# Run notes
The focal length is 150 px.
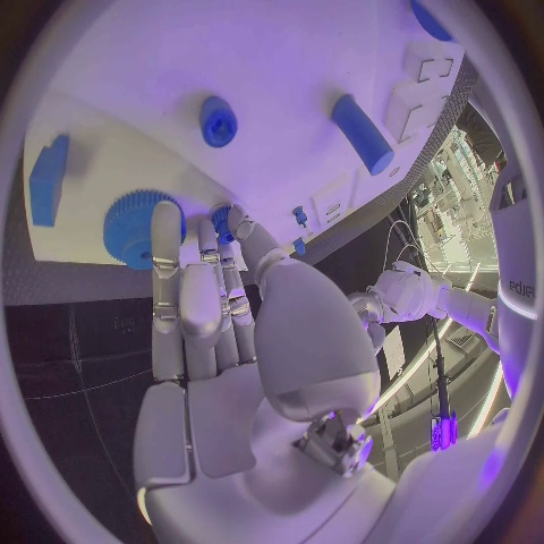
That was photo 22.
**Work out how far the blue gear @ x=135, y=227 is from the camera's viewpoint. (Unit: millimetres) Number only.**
72

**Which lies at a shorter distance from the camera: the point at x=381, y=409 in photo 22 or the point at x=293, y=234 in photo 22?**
point at x=293, y=234 in photo 22

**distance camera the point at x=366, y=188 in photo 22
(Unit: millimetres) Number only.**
204

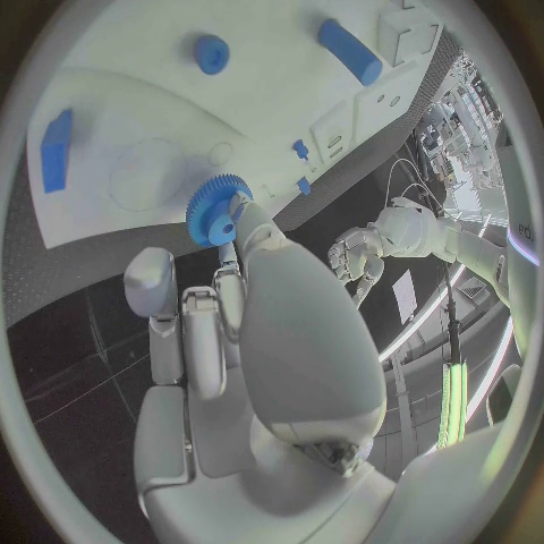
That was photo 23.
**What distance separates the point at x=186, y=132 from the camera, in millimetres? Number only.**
80

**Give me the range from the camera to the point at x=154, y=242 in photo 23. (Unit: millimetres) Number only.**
169

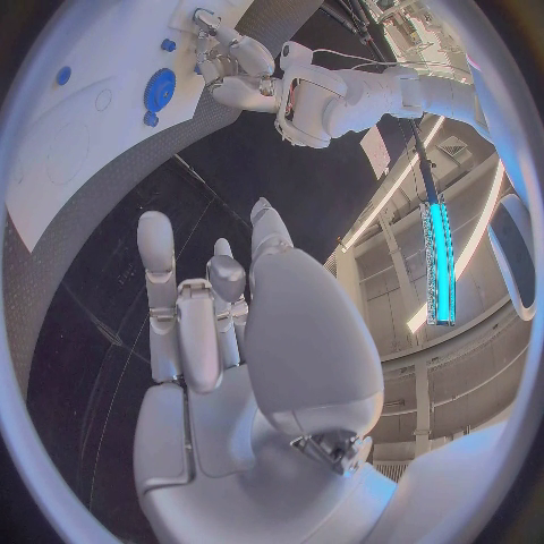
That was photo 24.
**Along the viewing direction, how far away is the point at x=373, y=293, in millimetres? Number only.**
2634

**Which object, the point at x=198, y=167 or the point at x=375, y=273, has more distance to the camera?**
point at x=375, y=273

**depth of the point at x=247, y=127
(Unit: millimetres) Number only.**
782

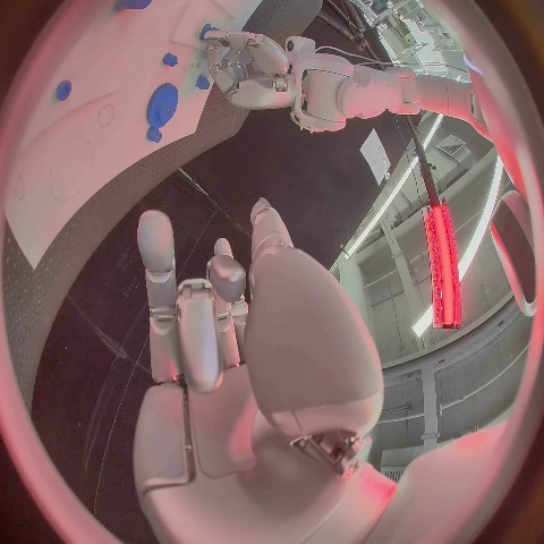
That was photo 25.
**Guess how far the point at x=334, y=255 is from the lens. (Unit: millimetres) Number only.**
1236

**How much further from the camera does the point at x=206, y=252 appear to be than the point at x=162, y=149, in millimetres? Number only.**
610

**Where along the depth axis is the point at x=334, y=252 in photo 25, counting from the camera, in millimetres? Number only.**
1233

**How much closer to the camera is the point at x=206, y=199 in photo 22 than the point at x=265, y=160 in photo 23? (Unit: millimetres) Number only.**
60

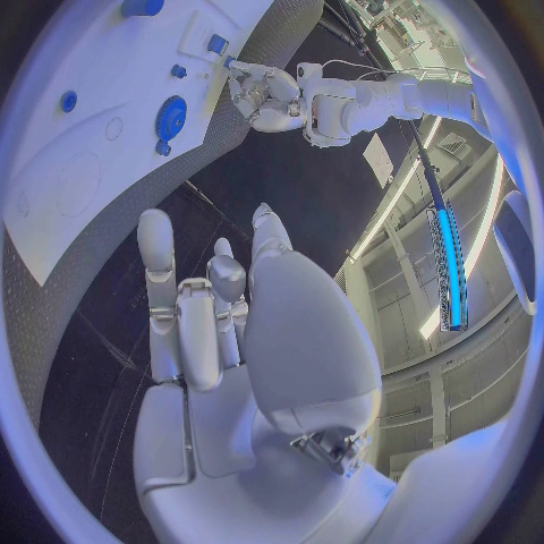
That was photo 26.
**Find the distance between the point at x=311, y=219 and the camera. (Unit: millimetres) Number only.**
1085

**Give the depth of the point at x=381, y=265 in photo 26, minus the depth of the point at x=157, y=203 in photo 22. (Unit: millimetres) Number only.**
2588

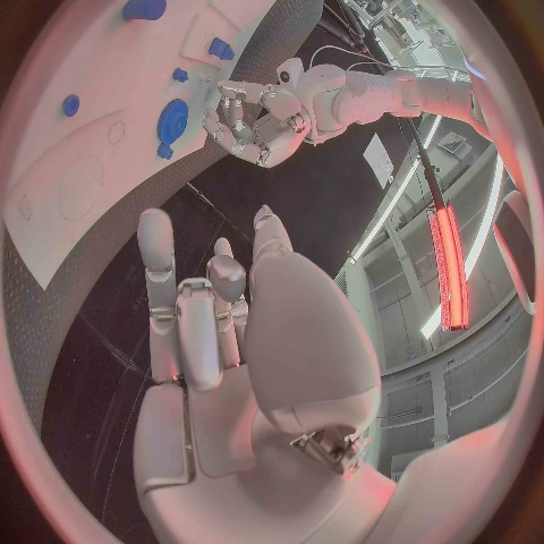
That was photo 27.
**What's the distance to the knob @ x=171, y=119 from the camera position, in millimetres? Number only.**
156

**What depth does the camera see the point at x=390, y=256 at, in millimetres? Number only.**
2534

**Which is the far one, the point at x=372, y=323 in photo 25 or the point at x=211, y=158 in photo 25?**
point at x=372, y=323 in photo 25

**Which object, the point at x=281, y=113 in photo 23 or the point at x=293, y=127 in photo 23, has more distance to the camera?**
point at x=293, y=127 in photo 23

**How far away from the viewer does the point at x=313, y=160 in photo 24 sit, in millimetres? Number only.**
937

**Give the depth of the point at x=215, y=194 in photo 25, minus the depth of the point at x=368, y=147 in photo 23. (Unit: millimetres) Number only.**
656

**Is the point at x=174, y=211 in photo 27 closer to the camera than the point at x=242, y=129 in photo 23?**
Nope

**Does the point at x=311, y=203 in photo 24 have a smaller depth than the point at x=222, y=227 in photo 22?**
Nope

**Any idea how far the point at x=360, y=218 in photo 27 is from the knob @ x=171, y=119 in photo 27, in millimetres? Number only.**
1328

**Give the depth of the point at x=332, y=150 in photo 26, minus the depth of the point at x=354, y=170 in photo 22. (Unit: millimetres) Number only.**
759

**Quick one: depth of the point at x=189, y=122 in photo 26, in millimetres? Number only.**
224

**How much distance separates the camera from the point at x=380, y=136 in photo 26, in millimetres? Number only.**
847

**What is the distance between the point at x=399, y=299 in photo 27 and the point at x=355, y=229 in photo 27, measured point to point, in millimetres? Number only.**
2177

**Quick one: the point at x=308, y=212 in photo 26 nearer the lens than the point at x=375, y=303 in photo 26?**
Yep

